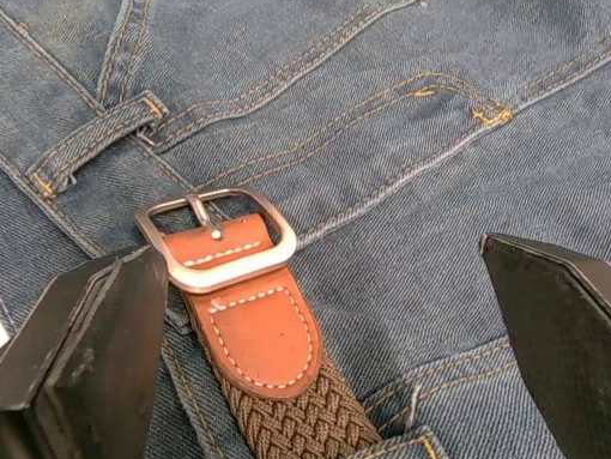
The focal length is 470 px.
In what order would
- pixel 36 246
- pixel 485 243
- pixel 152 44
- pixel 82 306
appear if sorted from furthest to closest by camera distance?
pixel 152 44, pixel 36 246, pixel 485 243, pixel 82 306

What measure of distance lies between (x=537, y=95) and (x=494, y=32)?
0.045 metres

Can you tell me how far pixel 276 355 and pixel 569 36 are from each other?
209 millimetres

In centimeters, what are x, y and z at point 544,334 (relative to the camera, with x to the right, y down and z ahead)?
(4.1, 1.8, 8.2)

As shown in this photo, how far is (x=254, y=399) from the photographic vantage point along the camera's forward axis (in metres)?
0.116

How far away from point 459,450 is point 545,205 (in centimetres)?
9.7

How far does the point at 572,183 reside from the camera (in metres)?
0.179

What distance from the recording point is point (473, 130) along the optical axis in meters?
0.193

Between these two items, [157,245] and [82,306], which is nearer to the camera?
[82,306]

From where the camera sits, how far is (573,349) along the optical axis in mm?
74

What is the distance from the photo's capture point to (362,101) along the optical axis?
19.9 cm

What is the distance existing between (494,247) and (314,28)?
0.160 m

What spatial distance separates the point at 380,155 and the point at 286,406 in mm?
104

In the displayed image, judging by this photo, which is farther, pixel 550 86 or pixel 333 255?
pixel 550 86

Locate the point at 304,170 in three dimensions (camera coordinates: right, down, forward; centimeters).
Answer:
(-0.1, -2.2, 17.7)

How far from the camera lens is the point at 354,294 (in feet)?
0.498

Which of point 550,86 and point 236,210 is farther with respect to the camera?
point 550,86

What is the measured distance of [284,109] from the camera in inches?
7.64

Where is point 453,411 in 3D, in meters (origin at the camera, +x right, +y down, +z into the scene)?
(0.040, 0.049, 0.128)

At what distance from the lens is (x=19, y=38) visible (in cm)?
18.5

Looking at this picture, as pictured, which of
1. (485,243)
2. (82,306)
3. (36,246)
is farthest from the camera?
(36,246)

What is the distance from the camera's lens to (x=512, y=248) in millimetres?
92

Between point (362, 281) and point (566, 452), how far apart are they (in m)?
0.083
